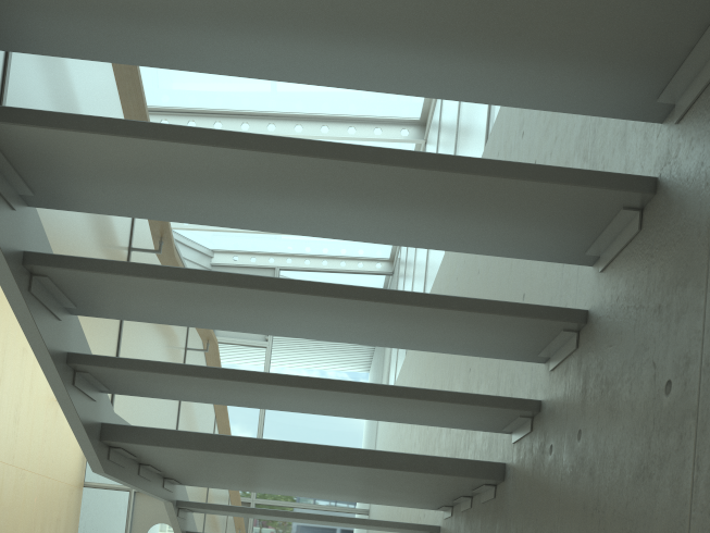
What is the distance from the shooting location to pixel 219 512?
527 cm

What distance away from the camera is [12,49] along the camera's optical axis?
7.06ft

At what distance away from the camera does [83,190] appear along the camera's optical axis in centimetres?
243

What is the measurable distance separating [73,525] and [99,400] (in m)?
12.0

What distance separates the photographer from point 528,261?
352cm

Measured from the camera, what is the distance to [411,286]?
35.6 ft

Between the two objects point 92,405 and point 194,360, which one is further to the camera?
point 194,360

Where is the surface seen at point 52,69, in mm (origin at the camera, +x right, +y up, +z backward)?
(-848, 530, -2822)

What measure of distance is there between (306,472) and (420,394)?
3.29ft

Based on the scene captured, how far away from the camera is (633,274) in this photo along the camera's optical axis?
2.18 metres

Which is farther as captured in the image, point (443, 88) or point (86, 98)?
point (86, 98)

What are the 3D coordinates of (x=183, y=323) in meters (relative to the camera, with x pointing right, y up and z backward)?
(-0.54, -0.18, -2.95)

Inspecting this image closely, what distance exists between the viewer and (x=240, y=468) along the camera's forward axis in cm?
383

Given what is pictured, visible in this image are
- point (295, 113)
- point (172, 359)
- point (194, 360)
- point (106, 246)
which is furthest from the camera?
point (295, 113)

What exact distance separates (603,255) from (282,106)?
880 cm

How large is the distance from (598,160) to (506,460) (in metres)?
1.21

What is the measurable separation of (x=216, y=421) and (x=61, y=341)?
3.98m

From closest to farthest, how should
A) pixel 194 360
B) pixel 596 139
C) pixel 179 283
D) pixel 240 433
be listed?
pixel 179 283
pixel 596 139
pixel 194 360
pixel 240 433

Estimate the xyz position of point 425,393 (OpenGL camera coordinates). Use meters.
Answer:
(0.23, -0.40, -2.94)

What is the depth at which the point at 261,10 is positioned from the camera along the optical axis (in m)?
1.93

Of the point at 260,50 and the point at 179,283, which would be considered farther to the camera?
the point at 179,283

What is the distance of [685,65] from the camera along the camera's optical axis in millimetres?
1939

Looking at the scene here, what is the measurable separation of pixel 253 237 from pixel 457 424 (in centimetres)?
1221
